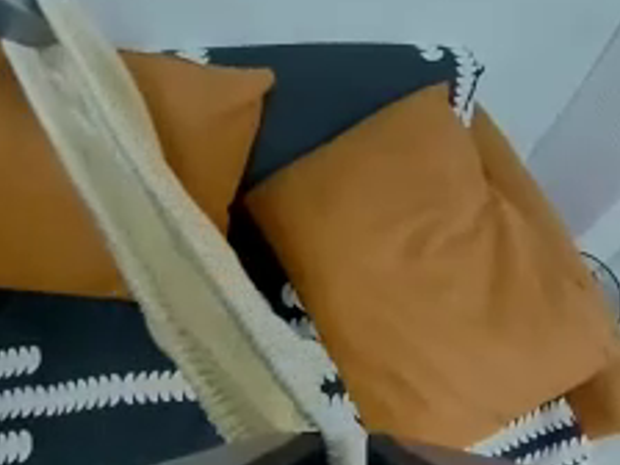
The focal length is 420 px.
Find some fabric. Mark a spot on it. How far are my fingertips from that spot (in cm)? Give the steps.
Where the fingertips would meet: pixel (317, 423), depth ≈ 10.7 cm
Fabric: pixel (452, 314), depth ≈ 56.1 cm
Ahead = object depth - fingertip depth = 56.1 - 10.7 = 45.4 cm
Right of the fingertips ≈ 15.8 cm
Down from the fingertips ≈ 6.7 cm
Total distance = √(ahead² + right² + down²) = √(45.4² + 15.8² + 6.7²) = 48.5 cm
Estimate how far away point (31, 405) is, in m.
0.527
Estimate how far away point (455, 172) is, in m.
0.668
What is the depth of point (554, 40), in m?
0.819
